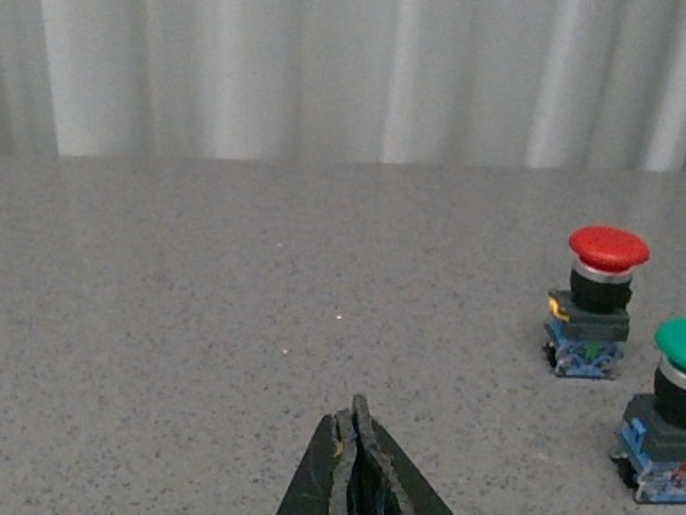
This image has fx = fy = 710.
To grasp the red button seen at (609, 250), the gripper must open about 3.5cm.
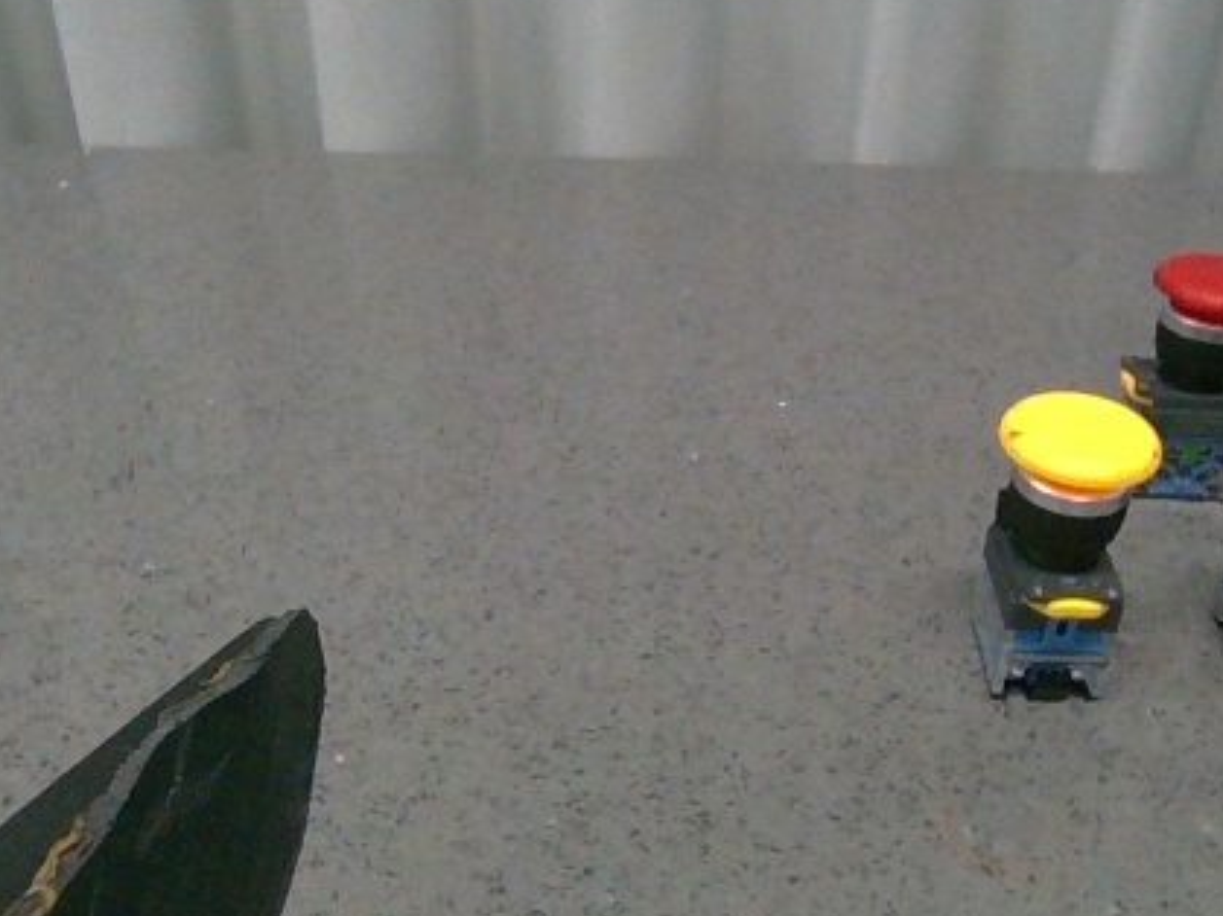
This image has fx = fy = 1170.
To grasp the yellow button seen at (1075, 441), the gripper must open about 3.8cm.
